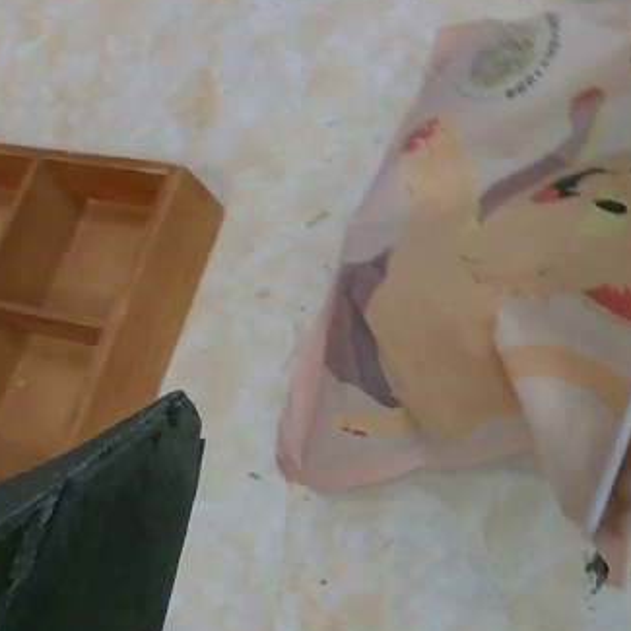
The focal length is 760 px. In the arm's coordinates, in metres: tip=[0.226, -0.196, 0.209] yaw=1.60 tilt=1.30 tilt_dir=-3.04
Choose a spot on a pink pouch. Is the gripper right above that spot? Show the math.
Pink pouch: at (532, 235)
Going straight down, the gripper lands at: (544, 542)
Error right in the image ≈ 0.012 m
Error up in the image ≈ 0.102 m
Image right, in the arm's axes = (cos(yaw), sin(yaw)) = (cos(1.60), sin(1.60)) = (-0.029, 1.000)
Image up, in the arm's axes = (-sin(yaw), cos(yaw)) = (-1.000, -0.029)
Move = error right × image right + error up × image up = 0.012 × (-0.029, 1.000) + 0.102 × (-1.000, -0.029) = (-0.102, 0.009) m
Target = tip + move = (0.226, -0.196) + (-0.102, 0.009) = (0.124, -0.187) m
Distance to move = √((-0.102)² + 0.009²) = 0.102 m
Lined up (within 0.02 m)? 0.102 ≥ 0.02, so no
